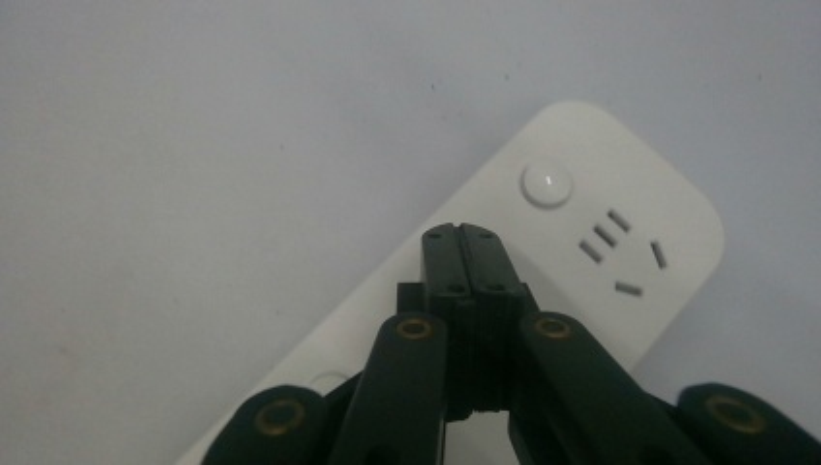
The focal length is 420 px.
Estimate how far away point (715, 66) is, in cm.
16.9
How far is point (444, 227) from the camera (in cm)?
10.7
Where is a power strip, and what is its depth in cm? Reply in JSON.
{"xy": [605, 225], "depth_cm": 12.1}
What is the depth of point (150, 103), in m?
0.156
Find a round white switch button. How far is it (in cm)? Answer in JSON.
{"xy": [545, 177], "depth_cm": 12.2}
